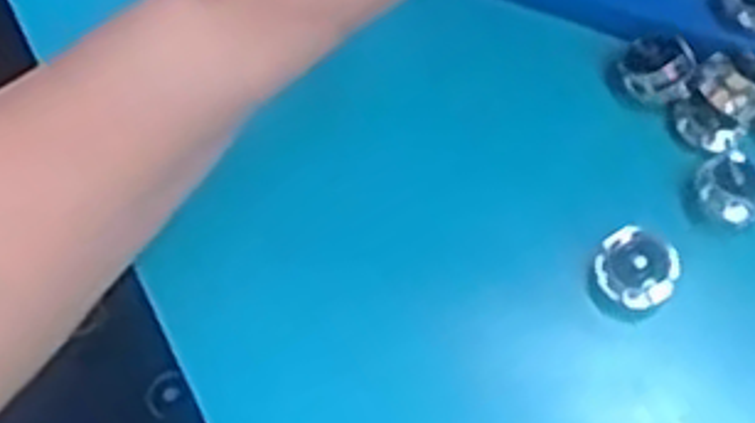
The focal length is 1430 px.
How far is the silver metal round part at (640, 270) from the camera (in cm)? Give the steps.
Edges: (590, 269), (680, 269)
Physical size ~ 2.8 cm
Apparent size = 680 - 590 = 90 px
Depth = focal length * physical size / apparent size = 1430 * 2.8 / 90 = 44.5 cm
